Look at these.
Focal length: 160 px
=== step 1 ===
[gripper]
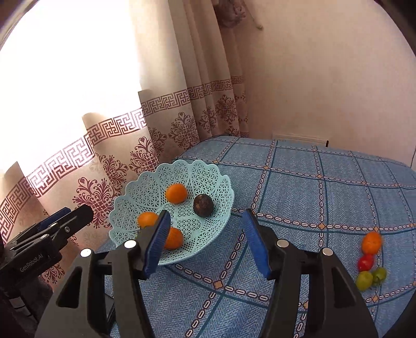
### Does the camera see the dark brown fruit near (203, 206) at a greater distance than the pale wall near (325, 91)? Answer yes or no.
No.

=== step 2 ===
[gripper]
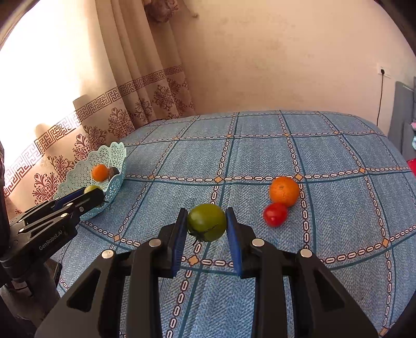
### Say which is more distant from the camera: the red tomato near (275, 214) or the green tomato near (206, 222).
The red tomato.

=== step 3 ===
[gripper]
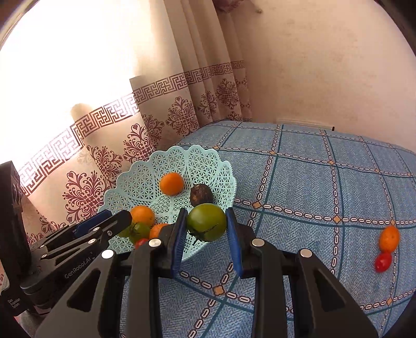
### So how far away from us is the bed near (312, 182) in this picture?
About 0.224 m.

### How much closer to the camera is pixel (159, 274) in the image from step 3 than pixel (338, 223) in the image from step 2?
0.076 m.

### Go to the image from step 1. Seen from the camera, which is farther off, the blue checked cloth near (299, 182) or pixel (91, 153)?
The blue checked cloth near (299, 182).

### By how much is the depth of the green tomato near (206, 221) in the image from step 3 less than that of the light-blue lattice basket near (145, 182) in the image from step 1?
0.211 m.

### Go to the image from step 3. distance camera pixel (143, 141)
About 0.347 m.

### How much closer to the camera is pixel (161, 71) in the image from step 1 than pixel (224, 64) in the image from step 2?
0.435 m.

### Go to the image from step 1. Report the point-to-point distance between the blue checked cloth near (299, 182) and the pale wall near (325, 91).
About 0.834 m.

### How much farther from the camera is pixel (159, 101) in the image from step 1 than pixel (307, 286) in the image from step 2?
0.436 m.

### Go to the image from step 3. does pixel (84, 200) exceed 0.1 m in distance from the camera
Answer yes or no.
Yes.

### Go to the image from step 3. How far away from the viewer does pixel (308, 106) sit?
About 0.789 m.

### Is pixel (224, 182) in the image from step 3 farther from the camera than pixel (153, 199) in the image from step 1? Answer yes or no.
No.

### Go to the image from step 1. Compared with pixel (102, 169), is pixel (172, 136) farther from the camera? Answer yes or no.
Yes.

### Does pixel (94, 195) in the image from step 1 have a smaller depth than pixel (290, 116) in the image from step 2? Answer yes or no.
Yes.

